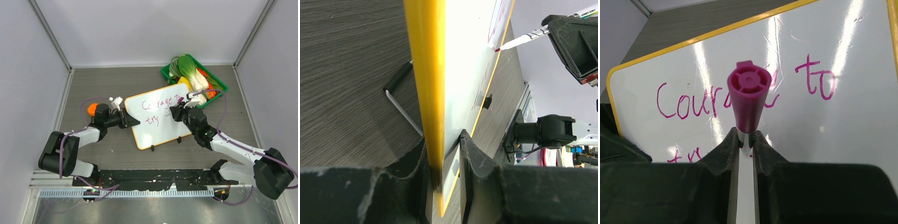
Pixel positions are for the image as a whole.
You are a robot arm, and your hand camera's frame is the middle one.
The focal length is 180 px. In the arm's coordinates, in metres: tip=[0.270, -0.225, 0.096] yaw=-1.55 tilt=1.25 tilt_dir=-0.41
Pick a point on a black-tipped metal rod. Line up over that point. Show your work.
Black-tipped metal rod: pixel (398, 79)
Where the gripper would land: (384, 137)
Error right in the picture ≈ 0.011 m
Error up in the picture ≈ 0.069 m
Picture right, in the arm's axes = (cos(yaw), sin(yaw)) = (cos(-1.55), sin(-1.55)) = (0.021, -1.000)
Picture up, in the arm's axes = (-sin(yaw), cos(yaw)) = (1.000, 0.021)
Move = error right × picture right + error up × picture up = 0.011 × (0.021, -1.000) + 0.069 × (1.000, 0.021) = (0.069, -0.010) m
Goal = tip + move = (0.270, -0.225) + (0.069, -0.010) = (0.339, -0.235) m
Length of the move = √(0.069² + (-0.010)²) = 0.070 m
Lined up before moving (within 0.02 m)? 0.070 ≥ 0.02, so no
